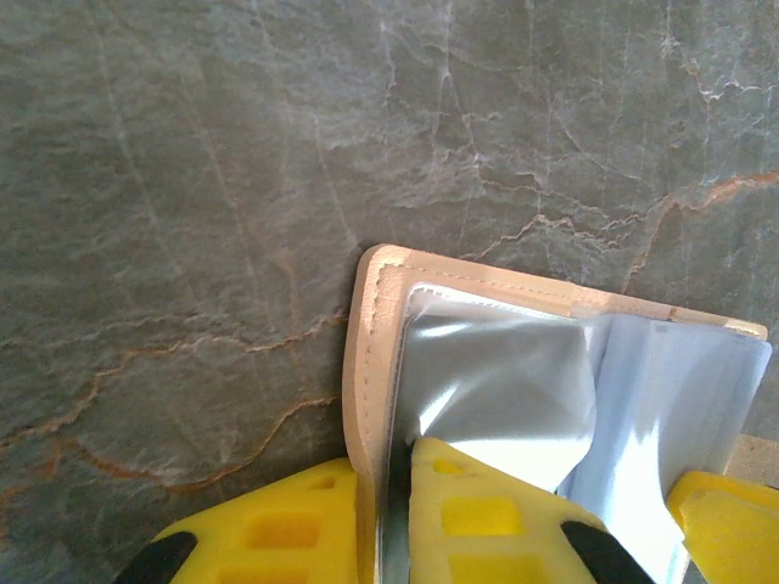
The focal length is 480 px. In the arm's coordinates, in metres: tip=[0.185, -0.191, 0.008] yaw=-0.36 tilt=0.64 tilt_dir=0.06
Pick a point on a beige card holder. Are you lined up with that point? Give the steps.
Beige card holder: at (391, 270)
Spot straight below the gripper: (389, 470)
Offset right in the picture ~ 0.001 m
Offset up in the picture ~ 0.039 m
Picture right, in the arm's axes = (cos(yaw), sin(yaw)) = (cos(-0.36), sin(-0.36)) = (0.936, -0.352)
Picture up, in the arm's axes = (-sin(yaw), cos(yaw)) = (0.352, 0.936)
Move = offset right * picture right + offset up * picture up = 0.001 * (0.936, -0.352) + 0.039 * (0.352, 0.936) = (0.015, 0.036) m
New position = tip + move = (0.185, -0.191) + (0.015, 0.036) = (0.200, -0.155) m
Distance to move = sqrt(0.015**2 + 0.036**2) = 0.039 m
Lined up (within 0.02 m)? 0.039 >= 0.02, so no
